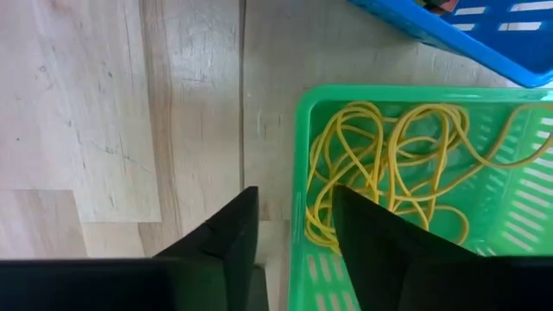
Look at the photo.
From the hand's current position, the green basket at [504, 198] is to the right.
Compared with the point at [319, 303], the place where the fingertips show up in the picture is higher.
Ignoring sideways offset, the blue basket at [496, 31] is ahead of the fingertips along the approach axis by 1.4 cm.
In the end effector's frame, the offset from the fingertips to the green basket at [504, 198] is 12.6 cm right, 2.7 cm down and 5.1 cm forward.
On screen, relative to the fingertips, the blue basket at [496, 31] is higher.
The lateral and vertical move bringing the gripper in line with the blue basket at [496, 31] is 6.9 cm right and 6.2 cm up.
